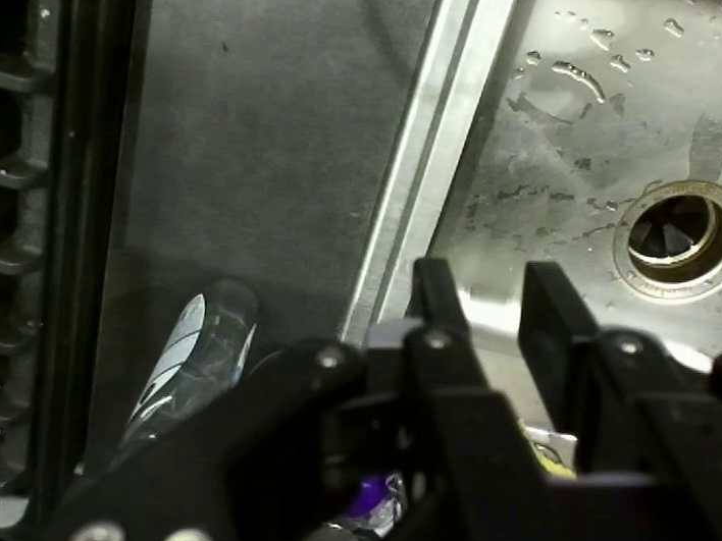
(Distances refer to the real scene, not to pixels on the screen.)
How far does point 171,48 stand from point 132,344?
0.773ft

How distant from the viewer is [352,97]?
477mm

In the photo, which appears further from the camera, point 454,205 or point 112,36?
point 454,205

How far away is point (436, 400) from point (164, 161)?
1.440 ft

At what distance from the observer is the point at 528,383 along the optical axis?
2.136ft

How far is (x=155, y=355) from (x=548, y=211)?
0.348 m

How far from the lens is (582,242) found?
0.661 metres

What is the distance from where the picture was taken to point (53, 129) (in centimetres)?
41.1

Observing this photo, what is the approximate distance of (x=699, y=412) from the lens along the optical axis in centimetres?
10.2

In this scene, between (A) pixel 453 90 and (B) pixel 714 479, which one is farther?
(A) pixel 453 90

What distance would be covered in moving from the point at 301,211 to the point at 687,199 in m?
0.351

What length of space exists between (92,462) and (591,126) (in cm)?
50.5

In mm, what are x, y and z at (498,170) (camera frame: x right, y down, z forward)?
(116, -85, 629)

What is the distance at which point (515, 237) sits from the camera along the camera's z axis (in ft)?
2.159

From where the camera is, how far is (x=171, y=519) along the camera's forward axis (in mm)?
87

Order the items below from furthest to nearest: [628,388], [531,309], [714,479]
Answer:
[531,309]
[628,388]
[714,479]

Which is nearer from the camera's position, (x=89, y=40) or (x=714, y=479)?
(x=714, y=479)

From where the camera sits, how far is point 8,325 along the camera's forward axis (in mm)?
473

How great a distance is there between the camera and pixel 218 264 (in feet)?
1.780

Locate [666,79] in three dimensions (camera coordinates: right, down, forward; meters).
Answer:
(0.242, -0.151, 0.587)

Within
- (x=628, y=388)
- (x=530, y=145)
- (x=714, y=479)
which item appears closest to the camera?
(x=714, y=479)

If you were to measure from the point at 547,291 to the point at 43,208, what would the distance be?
359mm

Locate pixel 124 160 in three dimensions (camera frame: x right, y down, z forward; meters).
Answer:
(-0.162, -0.076, 0.508)
